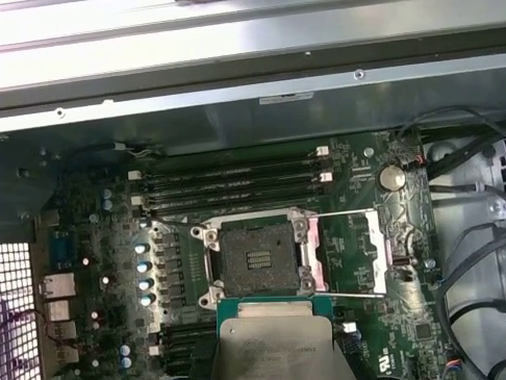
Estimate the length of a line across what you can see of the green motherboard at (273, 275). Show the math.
Physical size ≈ 29.8 cm
Endpoints: (47, 296), (436, 261)
Size in the image = √((436 − 47)² + (296 − 261)²) = 391 px
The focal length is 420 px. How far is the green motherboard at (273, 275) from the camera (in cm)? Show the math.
Distance from the camera = focal length × physical size ÷ size in the image = 420 × 29.8 ÷ 391 = 32.0 cm
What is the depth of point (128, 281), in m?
0.33
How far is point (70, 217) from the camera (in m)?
0.33
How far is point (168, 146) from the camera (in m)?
0.32
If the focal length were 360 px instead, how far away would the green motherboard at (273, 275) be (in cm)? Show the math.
Distance from the camera = focal length × physical size ÷ size in the image = 360 × 29.8 ÷ 391 = 27.4 cm
